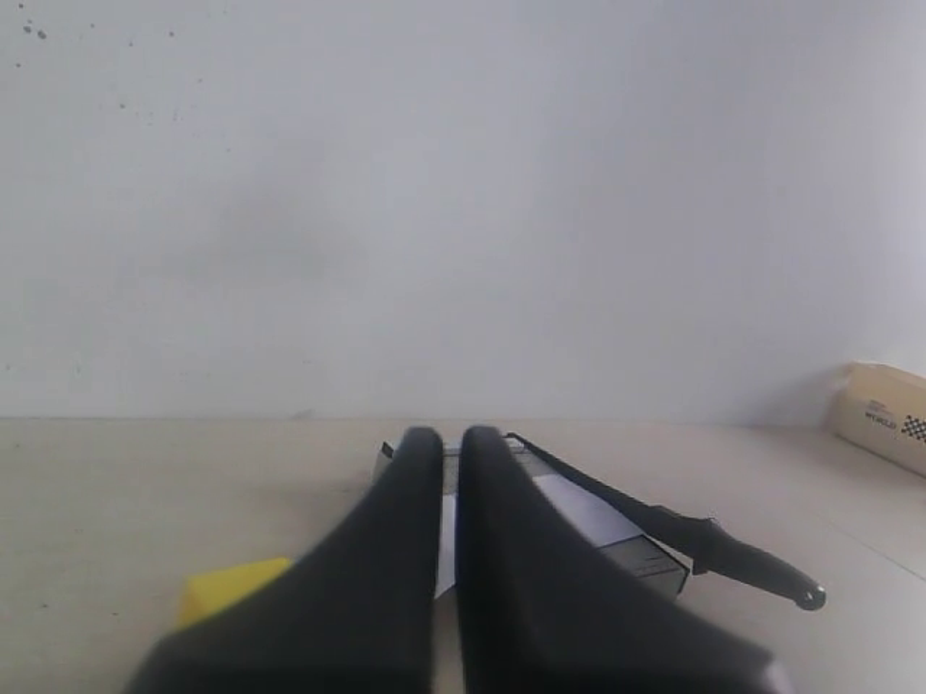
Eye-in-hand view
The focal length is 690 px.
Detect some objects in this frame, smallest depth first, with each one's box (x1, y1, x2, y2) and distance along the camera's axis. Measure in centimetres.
yellow block: [177, 558, 291, 629], 37.1 cm
black knife: [506, 432, 826, 610], 58.0 cm
cardboard box: [375, 438, 689, 599], 60.1 cm
cardboard box: [832, 363, 926, 476], 127.0 cm

